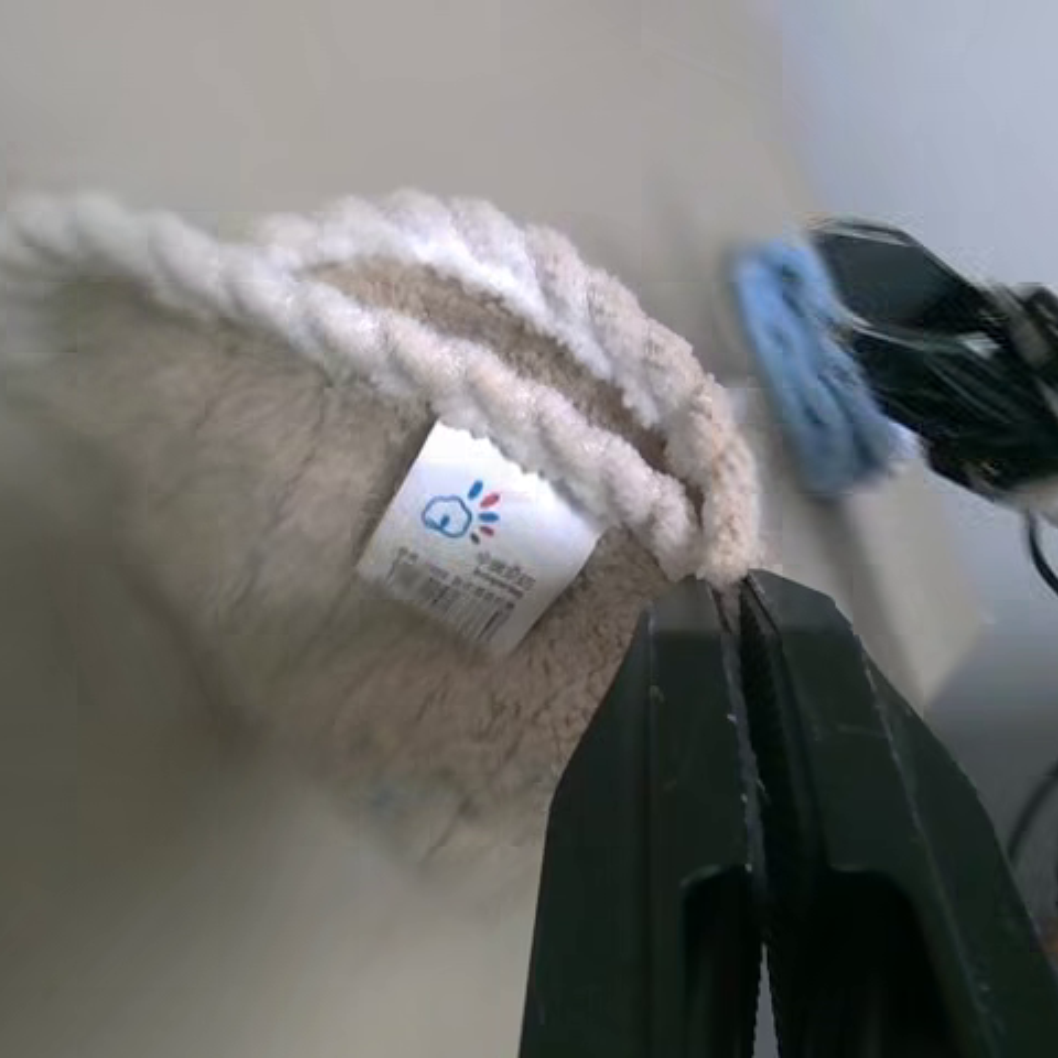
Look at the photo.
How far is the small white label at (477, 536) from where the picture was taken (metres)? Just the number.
0.119
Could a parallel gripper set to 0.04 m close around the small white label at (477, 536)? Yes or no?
yes
